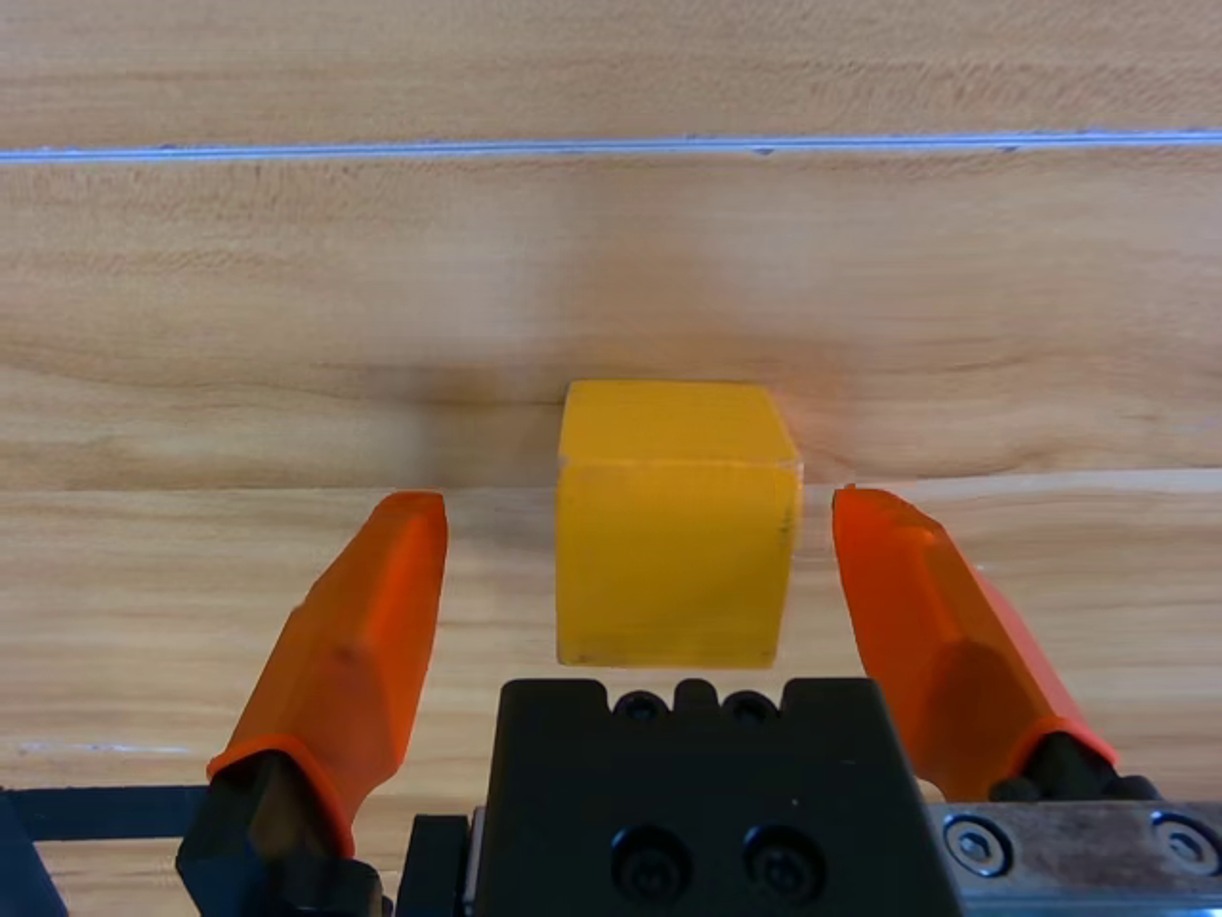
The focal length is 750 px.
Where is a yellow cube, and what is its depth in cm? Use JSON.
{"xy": [676, 520], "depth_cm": 11.6}
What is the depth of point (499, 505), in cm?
16.1
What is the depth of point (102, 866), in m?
0.210
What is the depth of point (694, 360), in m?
0.147
